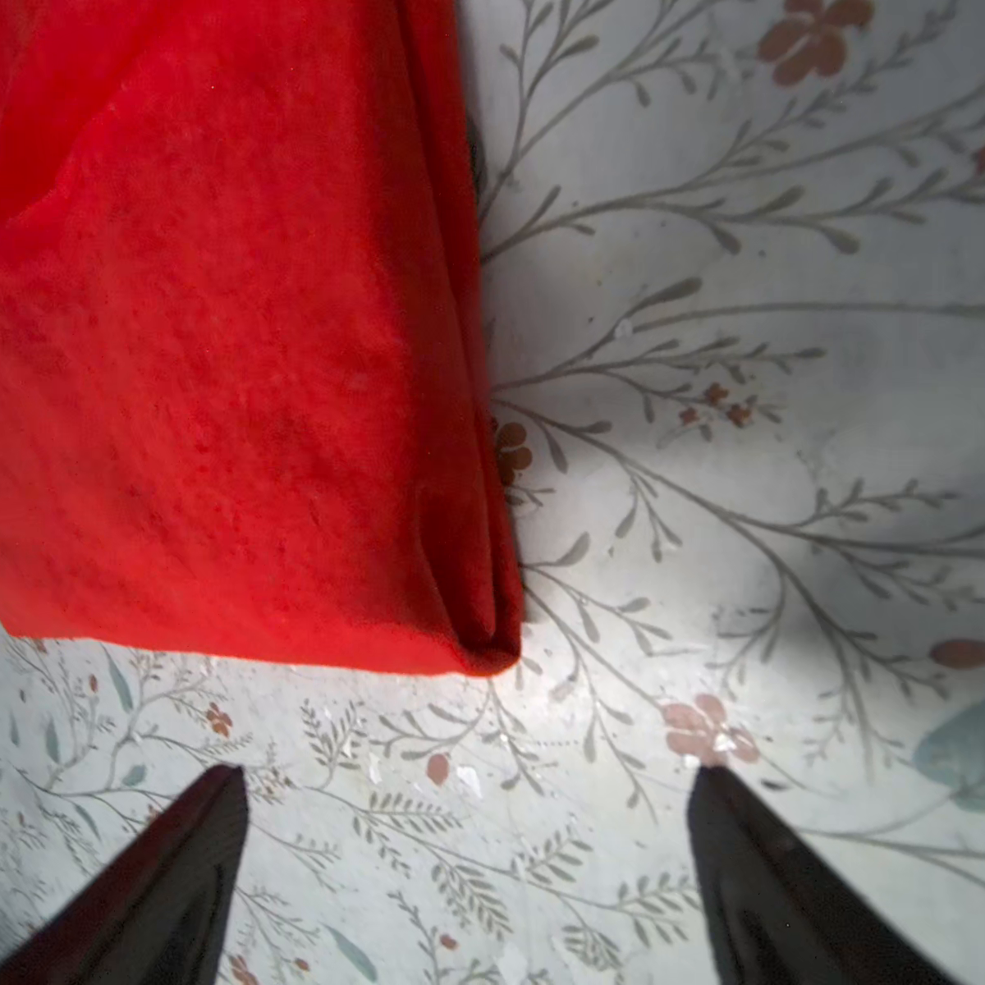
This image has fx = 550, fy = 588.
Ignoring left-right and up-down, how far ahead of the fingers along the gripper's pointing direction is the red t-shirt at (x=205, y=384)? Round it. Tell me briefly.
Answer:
Something like 3 inches.
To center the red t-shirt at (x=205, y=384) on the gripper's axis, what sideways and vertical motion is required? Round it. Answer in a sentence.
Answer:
Shift 3 inches left and 2 inches up.
